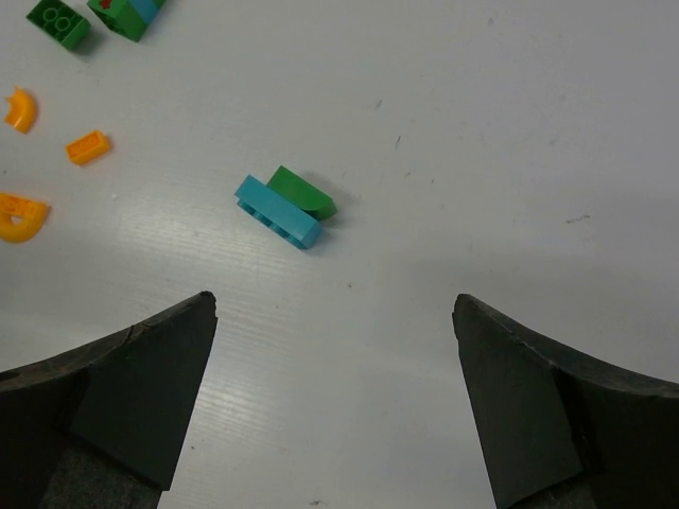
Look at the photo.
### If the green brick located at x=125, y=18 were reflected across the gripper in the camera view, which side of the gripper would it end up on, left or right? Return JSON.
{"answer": "right"}

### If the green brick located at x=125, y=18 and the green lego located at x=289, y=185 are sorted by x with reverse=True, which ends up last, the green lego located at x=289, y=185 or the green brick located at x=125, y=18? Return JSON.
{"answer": "the green brick"}

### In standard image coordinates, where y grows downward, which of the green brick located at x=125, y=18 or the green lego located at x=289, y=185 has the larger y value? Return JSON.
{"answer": "the green lego"}

